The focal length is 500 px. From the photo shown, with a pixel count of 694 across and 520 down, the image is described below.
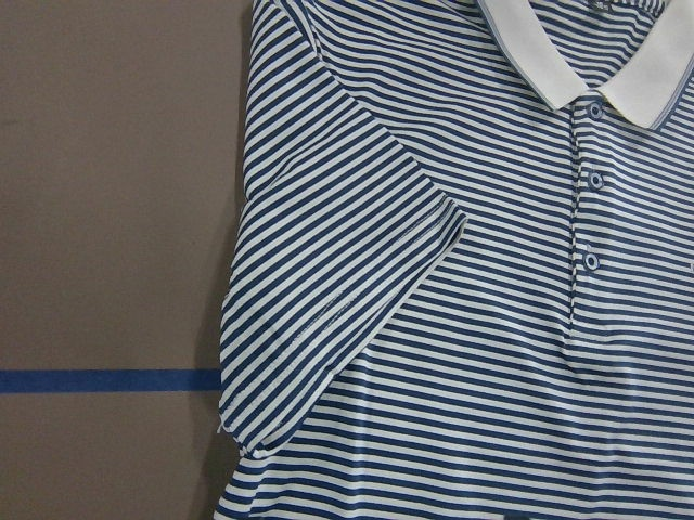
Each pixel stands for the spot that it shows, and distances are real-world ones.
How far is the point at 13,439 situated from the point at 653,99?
0.402 meters

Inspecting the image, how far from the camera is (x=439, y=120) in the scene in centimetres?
29.1

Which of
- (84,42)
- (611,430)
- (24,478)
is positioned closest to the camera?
(24,478)

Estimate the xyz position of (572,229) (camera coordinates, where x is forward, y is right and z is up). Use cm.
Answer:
(30.0, 13.4, 2.0)

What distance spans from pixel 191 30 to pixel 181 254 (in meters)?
0.123

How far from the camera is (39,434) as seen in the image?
21.7 cm

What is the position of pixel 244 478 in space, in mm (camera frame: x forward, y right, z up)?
(223, -46, -95)

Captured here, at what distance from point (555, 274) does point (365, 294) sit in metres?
0.118

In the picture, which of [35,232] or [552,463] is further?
[552,463]

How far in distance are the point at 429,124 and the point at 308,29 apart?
8.4 centimetres

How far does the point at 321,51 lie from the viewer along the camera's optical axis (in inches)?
11.08

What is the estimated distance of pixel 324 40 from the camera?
0.932ft

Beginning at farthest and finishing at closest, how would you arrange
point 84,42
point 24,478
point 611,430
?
point 611,430 → point 84,42 → point 24,478

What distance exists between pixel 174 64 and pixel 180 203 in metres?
0.076

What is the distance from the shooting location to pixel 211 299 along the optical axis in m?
0.249

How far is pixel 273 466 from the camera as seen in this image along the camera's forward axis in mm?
237

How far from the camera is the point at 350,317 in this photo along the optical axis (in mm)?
251

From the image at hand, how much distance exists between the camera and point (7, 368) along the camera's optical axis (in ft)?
0.717

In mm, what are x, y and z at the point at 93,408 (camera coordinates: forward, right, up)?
(224, -113, -65)

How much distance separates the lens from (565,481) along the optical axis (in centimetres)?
26.9

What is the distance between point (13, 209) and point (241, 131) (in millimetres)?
114

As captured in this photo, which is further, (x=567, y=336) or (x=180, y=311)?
(x=567, y=336)
